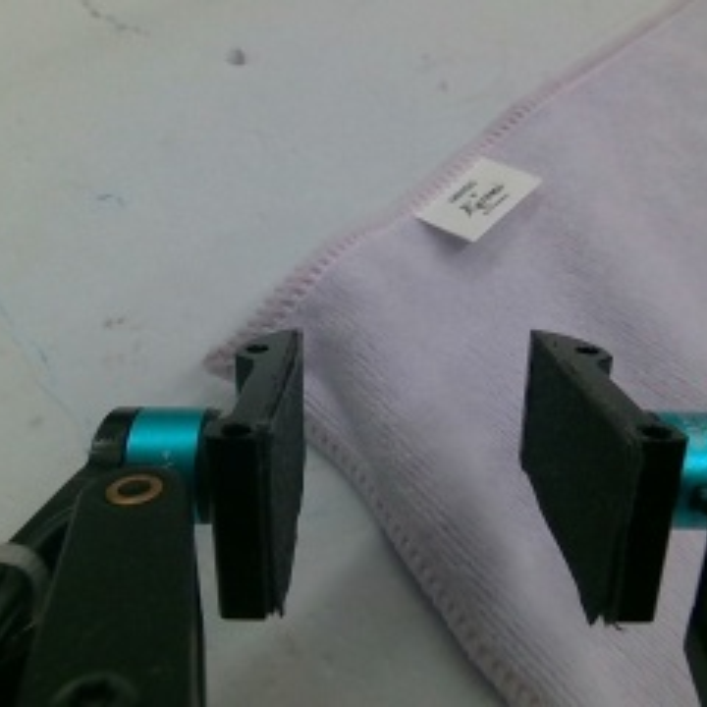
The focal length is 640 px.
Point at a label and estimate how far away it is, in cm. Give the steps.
Pixel: (481, 198)
Opposite edges: (460, 177), (497, 219)
Span in pixels = √((497 - 460)² + (219 - 177)²) = 56 px
True span ≈ 1.5 cm
Distance = focal length · true span / span in pixels = 640 · 1.5 / 56 = 17.1 cm
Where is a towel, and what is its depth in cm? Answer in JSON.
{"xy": [646, 266], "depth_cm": 15.8}
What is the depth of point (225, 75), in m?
0.178
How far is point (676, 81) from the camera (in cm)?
18.6
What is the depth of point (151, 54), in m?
0.179
